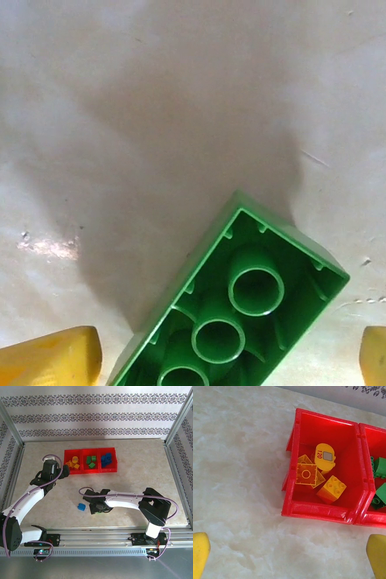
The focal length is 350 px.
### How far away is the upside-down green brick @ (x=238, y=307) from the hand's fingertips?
1.8 centimeters

